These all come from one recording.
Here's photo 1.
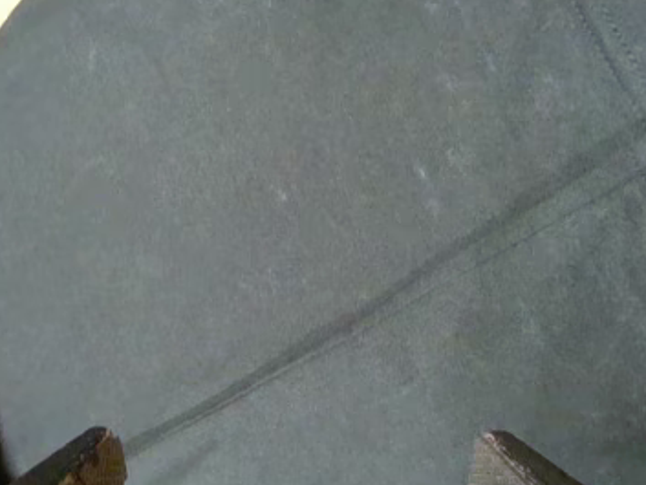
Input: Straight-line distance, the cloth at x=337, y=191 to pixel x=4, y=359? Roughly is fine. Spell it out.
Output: ten inches
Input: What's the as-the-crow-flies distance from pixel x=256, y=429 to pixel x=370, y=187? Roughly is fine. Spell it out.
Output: five inches
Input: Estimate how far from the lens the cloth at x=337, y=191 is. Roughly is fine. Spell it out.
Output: nine inches
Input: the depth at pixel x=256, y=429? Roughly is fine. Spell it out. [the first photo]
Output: ten inches
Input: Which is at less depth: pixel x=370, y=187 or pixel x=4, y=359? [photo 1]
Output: pixel x=370, y=187
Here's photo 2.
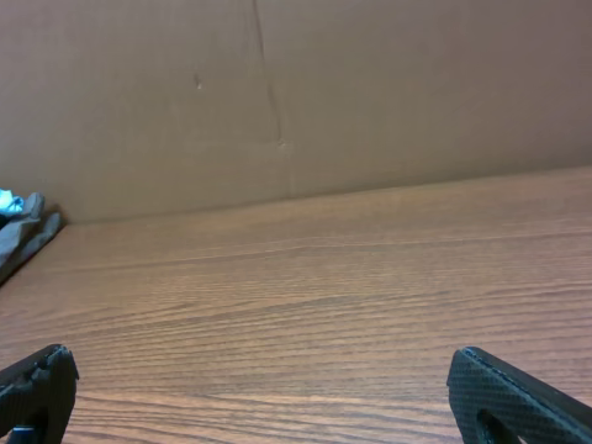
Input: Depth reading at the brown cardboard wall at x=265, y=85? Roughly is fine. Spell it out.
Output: twenty-two inches
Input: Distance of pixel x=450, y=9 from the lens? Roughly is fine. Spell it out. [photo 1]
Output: eight inches
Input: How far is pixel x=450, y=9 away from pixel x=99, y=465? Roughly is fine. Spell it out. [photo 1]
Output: seven inches
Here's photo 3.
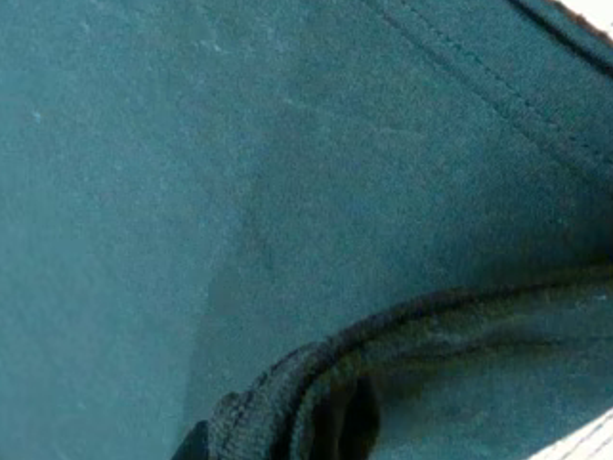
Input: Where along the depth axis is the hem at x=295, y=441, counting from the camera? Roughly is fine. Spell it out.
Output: three inches
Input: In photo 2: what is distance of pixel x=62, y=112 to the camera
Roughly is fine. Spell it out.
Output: twenty-four inches
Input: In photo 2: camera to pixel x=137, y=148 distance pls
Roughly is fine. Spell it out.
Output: twenty-five inches
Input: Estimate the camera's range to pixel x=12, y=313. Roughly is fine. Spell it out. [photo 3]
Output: fourteen inches
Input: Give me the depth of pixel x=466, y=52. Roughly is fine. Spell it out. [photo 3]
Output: five inches
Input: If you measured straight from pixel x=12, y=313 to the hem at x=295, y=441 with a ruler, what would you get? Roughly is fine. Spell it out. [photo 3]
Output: thirteen inches
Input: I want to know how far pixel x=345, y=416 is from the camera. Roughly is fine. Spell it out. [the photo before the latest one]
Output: eleven inches
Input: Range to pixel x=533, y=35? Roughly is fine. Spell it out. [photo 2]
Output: twenty inches
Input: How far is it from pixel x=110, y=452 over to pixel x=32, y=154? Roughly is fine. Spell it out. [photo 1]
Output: eleven inches
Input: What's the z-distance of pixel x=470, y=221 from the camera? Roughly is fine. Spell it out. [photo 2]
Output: twenty inches
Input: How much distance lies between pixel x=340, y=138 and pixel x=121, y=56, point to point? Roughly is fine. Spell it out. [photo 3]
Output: three inches
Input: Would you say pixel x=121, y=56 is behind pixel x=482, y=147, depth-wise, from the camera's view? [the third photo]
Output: yep
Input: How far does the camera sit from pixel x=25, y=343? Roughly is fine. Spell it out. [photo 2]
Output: seventeen inches
